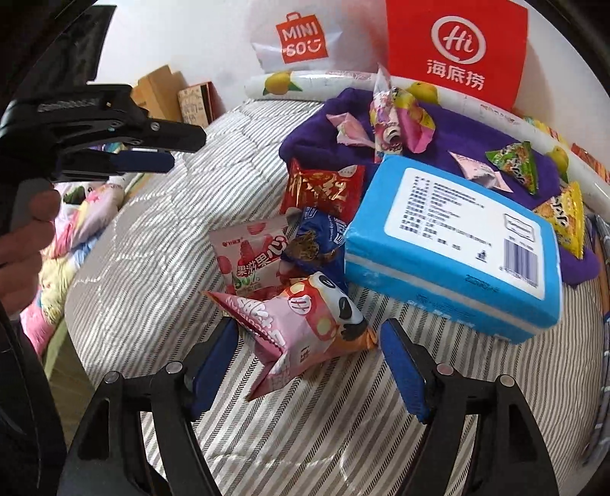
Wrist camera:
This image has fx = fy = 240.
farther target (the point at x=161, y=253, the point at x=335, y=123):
point at x=335, y=123
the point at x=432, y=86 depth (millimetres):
237
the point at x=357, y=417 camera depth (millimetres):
122
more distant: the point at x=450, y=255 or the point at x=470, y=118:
point at x=470, y=118
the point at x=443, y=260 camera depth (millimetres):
110
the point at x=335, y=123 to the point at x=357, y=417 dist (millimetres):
294
